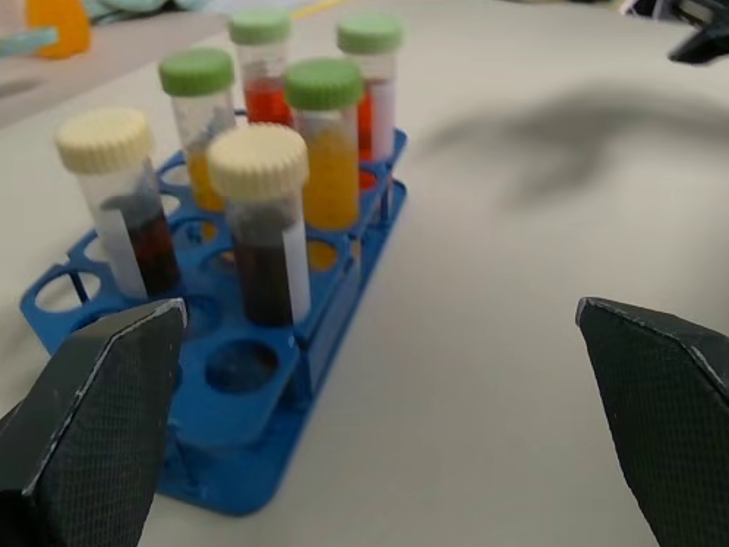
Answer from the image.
distance from camera to the spot at pixel (132,228) (centimeters)	21.9
the spot at pixel (619,350) camera distance (centimeters)	9.0
camera proximity the spot at pixel (177,337) vs the spot at pixel (365,117)	spot at pixel (177,337)
viewer distance to the spot at pixel (199,192) (centimeters)	28.5
the spot at pixel (365,117) distance from the spot at pixel (132,228) (centimeters)	14.5
depth of the spot at pixel (476,141) (centimeters)	43.7
